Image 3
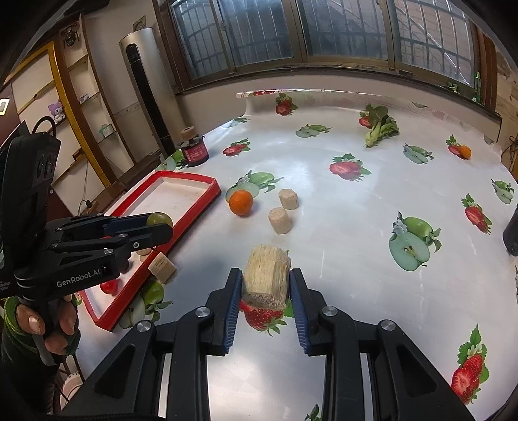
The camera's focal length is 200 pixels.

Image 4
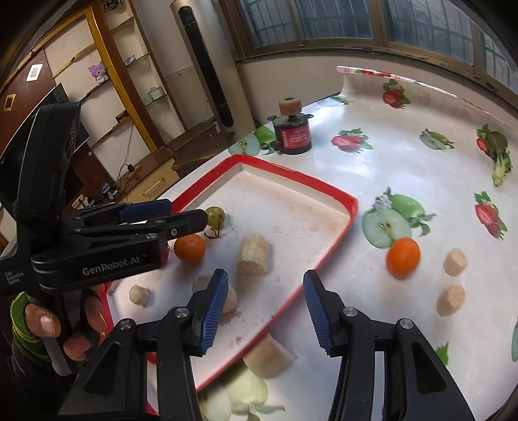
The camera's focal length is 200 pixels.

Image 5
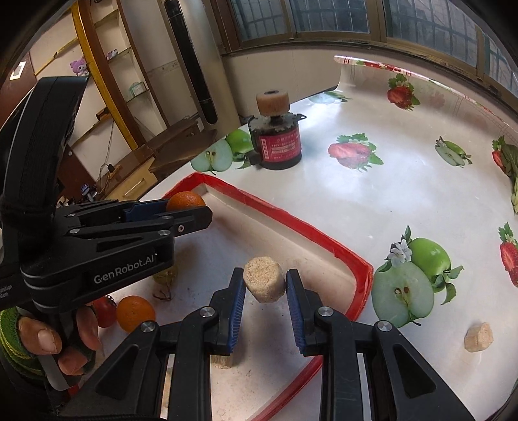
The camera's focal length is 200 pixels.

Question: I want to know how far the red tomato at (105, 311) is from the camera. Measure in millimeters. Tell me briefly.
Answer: Somewhere near 132 mm.

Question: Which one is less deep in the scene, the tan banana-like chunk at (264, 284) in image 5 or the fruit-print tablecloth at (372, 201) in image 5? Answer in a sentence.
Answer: The tan banana-like chunk is closer.

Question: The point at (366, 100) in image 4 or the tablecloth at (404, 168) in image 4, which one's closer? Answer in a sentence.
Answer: The tablecloth at (404, 168) in image 4 is nearer.

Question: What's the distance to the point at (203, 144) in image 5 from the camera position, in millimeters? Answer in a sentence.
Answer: It's roughly 937 mm from the lens.

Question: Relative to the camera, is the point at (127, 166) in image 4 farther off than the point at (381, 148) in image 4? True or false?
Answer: true

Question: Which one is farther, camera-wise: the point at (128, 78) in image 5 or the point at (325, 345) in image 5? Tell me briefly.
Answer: the point at (128, 78) in image 5

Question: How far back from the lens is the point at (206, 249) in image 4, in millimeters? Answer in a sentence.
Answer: It's roughly 229 mm from the lens.

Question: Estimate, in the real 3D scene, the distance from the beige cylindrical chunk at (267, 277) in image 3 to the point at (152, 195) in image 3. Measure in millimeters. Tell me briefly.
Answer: Best guess: 392 mm.

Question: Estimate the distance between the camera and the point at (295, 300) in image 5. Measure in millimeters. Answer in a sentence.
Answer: The point at (295, 300) in image 5 sits about 89 mm away.

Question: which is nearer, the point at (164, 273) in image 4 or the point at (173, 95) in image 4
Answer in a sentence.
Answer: The point at (164, 273) in image 4 is in front.

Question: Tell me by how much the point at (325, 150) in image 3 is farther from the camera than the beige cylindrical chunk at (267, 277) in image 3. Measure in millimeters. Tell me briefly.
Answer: About 269 mm.

